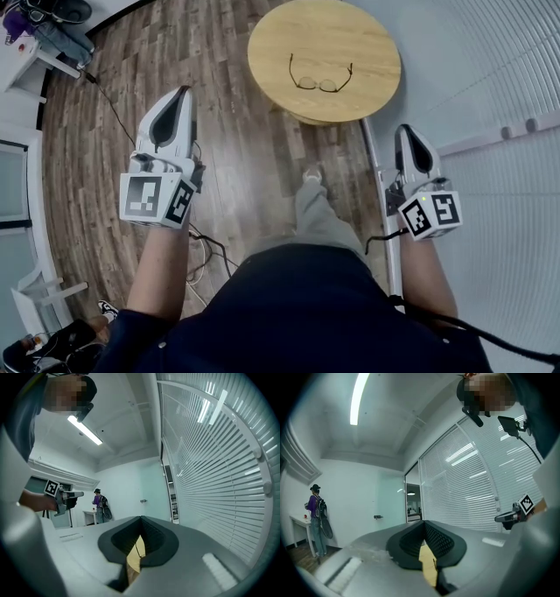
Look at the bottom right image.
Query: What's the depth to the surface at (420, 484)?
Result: About 1.362 metres from the camera.
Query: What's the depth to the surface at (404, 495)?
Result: About 1.978 metres from the camera.
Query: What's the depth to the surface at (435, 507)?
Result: About 0.989 metres from the camera.
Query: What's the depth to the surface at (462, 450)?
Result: About 0.712 metres from the camera.
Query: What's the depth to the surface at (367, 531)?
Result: About 1.131 metres from the camera.
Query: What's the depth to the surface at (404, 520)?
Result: About 1.743 metres from the camera.
